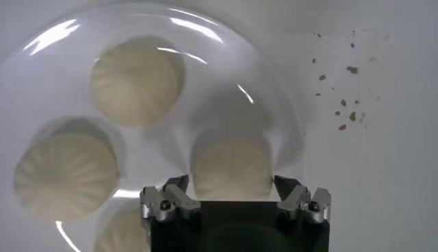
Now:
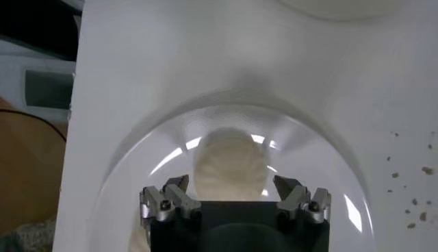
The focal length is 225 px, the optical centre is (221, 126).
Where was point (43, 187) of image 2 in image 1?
out of view
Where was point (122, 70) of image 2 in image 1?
out of view
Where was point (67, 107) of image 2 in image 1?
out of view
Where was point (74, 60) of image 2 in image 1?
out of view
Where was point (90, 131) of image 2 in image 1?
out of view
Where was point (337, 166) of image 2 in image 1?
[261, 71]
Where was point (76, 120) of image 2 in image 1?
out of view
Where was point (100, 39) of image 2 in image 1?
out of view
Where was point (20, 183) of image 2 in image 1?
out of view
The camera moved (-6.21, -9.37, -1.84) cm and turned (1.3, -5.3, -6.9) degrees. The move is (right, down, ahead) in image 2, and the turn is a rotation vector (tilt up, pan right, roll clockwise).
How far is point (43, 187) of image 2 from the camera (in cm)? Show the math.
In image 1: out of view, so can't triangulate
Estimated depth ≈ 98.3 cm
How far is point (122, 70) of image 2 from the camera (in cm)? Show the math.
In image 1: out of view, so can't triangulate
Estimated depth ≈ 26.6 cm
